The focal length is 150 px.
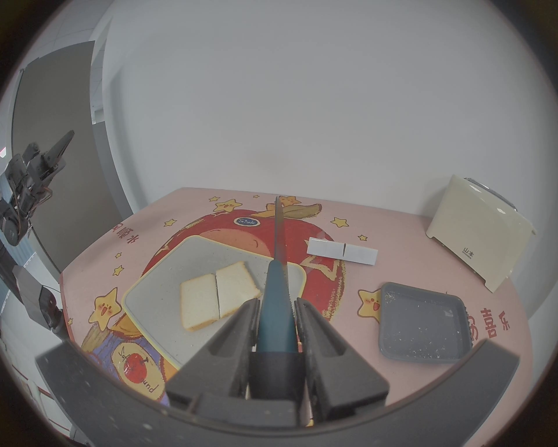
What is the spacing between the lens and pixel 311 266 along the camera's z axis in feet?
0.789

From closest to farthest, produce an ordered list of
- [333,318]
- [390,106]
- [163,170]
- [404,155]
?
[333,318]
[390,106]
[404,155]
[163,170]

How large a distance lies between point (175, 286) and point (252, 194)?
0.360 metres

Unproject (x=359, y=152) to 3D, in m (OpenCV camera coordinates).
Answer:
(0.213, -0.184, 0.345)

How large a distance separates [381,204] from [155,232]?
2.099 feet

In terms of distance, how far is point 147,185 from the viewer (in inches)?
28.06

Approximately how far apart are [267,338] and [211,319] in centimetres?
14.0

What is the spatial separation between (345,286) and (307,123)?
1.265 feet

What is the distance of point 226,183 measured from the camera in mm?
529

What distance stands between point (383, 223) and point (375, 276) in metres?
0.184

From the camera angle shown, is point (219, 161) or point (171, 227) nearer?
point (171, 227)

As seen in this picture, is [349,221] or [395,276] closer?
[395,276]

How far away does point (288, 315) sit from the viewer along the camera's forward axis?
0.070 metres

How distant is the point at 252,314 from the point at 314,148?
16.27 inches

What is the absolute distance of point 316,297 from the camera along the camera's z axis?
19.3 cm

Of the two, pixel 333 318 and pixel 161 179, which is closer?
pixel 333 318

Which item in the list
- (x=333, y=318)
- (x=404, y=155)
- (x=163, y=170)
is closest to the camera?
(x=333, y=318)

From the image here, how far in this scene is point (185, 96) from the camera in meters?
0.385

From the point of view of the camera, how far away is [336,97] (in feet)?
0.956

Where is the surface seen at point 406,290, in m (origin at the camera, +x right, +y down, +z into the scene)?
(0.191, 0.101, 0.171)

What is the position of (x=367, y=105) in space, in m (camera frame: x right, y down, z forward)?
(0.218, -0.288, 0.275)

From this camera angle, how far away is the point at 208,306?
167mm

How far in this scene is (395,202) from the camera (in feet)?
1.226
